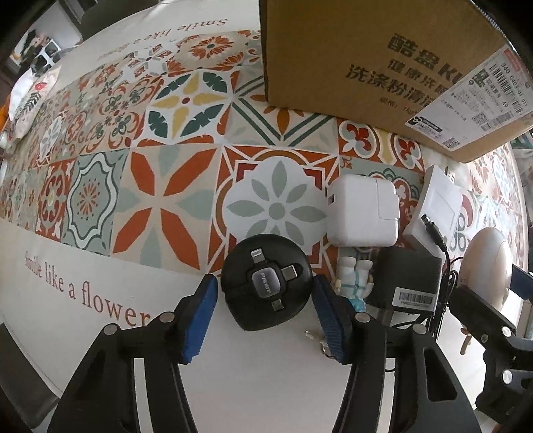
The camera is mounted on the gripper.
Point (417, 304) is 3cm above the table.
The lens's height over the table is 14cm.
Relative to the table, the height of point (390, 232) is 3cm.
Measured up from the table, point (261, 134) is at 0cm.
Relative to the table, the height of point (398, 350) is 7cm.
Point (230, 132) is 0cm above the table.
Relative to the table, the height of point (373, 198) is 3cm.
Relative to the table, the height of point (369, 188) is 3cm.
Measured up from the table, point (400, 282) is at 3cm.
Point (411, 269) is 3cm above the table.
